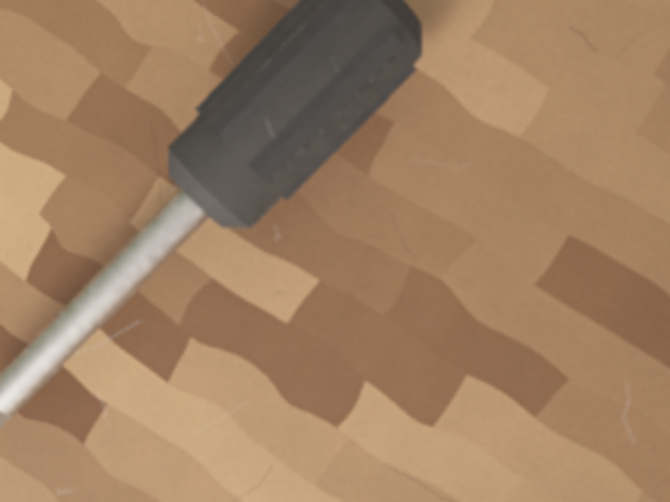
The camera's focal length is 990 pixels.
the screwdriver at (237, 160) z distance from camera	14.5 centimetres
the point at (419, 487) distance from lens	16.1 centimetres
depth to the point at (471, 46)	16.2 centimetres
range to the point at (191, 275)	16.4 centimetres
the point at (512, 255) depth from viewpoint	16.1 centimetres
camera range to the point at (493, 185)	16.1 centimetres
